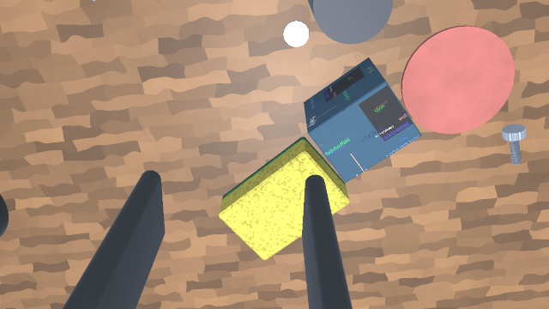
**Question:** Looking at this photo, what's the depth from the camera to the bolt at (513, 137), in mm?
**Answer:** The camera is 414 millimeters from the bolt at (513, 137).

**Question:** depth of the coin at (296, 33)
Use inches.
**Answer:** Close to 16 inches.

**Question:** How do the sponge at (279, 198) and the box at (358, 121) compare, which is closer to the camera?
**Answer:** The box is in front.

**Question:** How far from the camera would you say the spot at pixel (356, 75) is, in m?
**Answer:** Maybe 0.39 meters.

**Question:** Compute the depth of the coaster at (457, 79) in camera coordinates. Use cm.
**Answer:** That's 41 centimeters.

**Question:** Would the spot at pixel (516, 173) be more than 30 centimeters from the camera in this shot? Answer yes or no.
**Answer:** yes

